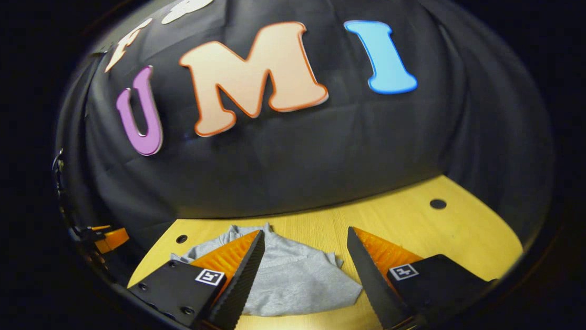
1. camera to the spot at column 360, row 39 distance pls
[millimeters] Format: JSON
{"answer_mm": 325}
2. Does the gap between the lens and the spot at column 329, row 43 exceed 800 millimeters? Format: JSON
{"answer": false}
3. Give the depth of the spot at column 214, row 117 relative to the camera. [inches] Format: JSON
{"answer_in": 16.1}
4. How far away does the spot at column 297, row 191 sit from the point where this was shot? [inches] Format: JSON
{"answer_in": 19.0}
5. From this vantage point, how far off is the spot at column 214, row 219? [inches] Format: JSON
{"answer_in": 22.5}
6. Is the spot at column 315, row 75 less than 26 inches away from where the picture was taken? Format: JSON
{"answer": true}
